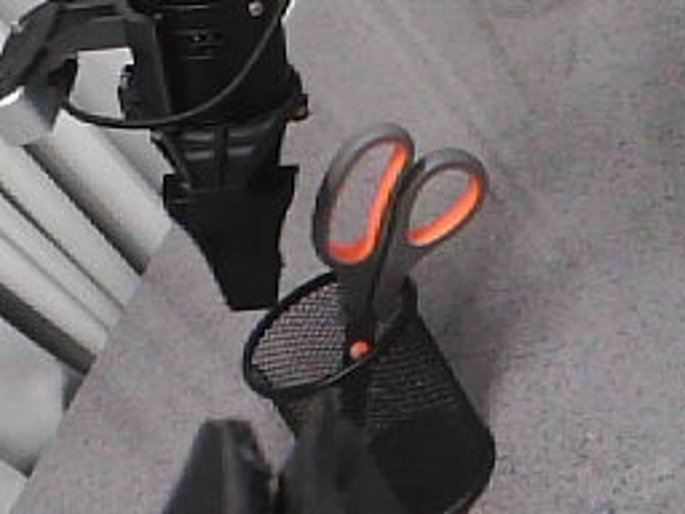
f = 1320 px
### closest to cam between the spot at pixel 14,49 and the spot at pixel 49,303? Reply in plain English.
Between the spot at pixel 14,49 and the spot at pixel 49,303, the lens is nearest to the spot at pixel 14,49.

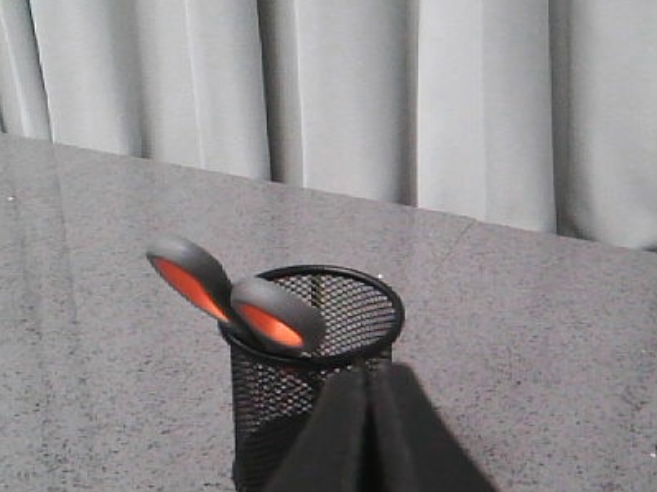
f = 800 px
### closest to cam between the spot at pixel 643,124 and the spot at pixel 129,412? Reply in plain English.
Between the spot at pixel 643,124 and the spot at pixel 129,412, the lens is nearest to the spot at pixel 129,412.

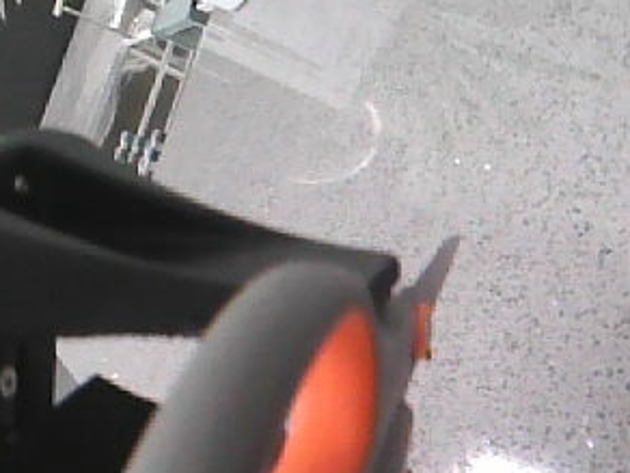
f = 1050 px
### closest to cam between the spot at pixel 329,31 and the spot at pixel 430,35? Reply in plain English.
Between the spot at pixel 329,31 and the spot at pixel 430,35, the lens is nearest to the spot at pixel 430,35.

